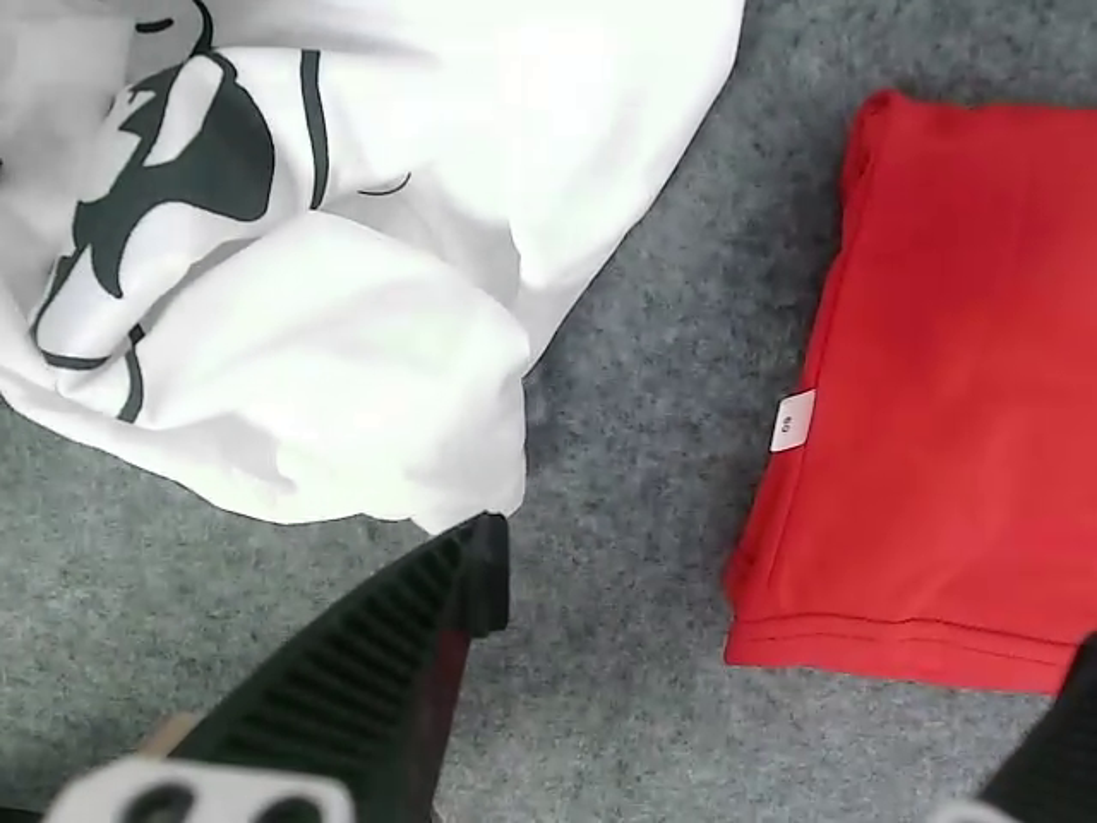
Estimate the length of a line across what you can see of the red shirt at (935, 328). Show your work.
Physical span ≈ 16.7 cm
Endpoints: (903, 679), (956, 107)
Span in the image = sqrt((956 - 903)^2 + (679 - 107)^2) = 574 px
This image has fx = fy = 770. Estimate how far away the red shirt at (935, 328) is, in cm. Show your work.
Distance = focal length * physical span / span in the image = 770 * 16.7 / 574 = 22.4 cm
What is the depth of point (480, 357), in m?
0.17
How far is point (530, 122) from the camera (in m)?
0.20
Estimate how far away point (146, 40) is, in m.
0.20
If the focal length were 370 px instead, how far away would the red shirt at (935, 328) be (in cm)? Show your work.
Distance = focal length * physical span / span in the image = 370 * 16.7 / 574 = 10.8 cm
